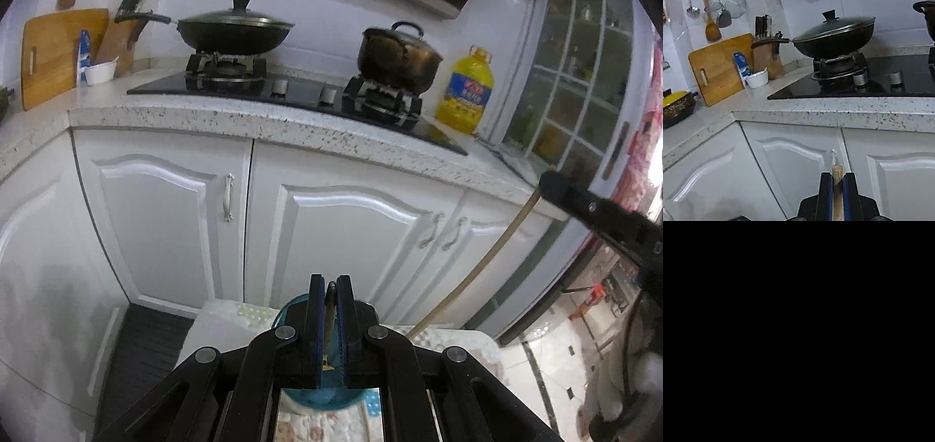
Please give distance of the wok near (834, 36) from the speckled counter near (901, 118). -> ~15.1 inches.
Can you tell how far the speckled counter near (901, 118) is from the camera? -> ~14.9 inches.
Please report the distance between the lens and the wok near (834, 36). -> ~25.9 inches.
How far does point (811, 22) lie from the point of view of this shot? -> ~42.8 inches.
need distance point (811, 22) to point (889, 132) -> ~33.0 inches.
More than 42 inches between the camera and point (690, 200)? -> No.
